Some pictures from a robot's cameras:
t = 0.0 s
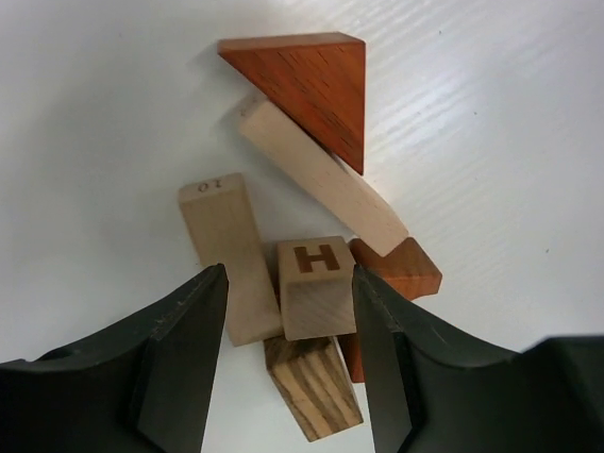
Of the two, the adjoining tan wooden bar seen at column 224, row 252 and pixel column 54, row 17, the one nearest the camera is pixel column 54, row 17.
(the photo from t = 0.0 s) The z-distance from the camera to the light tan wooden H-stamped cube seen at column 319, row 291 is 159 mm.
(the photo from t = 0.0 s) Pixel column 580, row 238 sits 205 mm from the camera.
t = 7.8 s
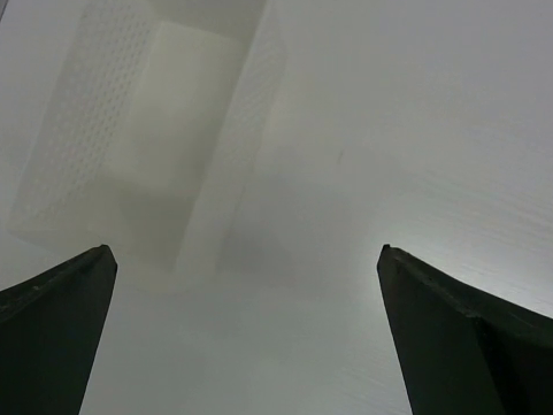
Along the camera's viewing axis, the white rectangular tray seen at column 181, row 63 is 378 mm out.
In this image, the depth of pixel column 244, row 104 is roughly 323 mm.
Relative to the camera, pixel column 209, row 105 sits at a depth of 371 mm.
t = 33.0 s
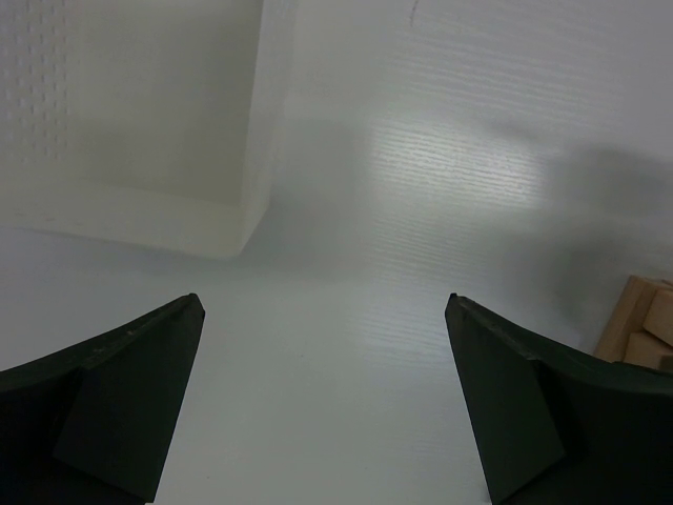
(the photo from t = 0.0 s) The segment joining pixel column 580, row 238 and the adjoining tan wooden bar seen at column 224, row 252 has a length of 174 mm.
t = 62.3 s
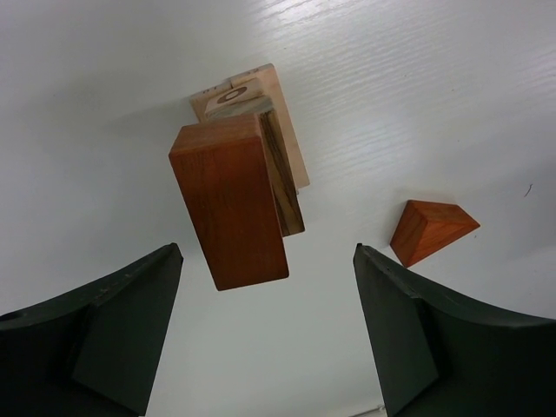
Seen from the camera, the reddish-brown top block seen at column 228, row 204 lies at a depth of 115 mm.
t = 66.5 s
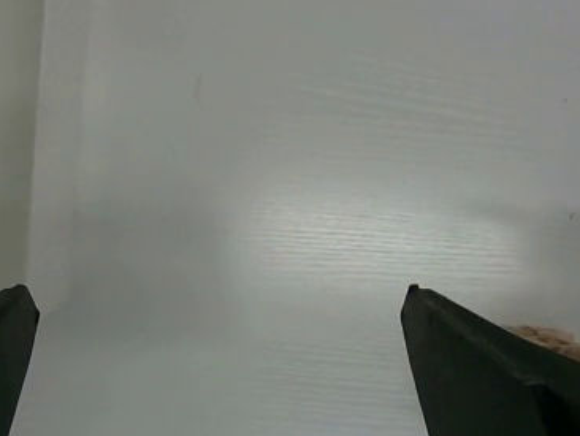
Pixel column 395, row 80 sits 384 mm from the camera.
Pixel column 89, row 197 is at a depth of 353 mm.
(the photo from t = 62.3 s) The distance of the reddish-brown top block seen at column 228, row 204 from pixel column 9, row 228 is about 193 mm.
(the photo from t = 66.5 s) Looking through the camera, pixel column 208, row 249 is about 365 mm away.
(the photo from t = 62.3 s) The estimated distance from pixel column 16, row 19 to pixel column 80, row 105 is 45 mm.
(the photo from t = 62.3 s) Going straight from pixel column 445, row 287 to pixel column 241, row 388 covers 305 mm.
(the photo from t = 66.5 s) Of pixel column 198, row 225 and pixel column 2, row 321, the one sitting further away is pixel column 198, row 225.
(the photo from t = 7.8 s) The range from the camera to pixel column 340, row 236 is 353 mm.
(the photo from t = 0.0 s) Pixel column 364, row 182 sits 155 mm from the camera.
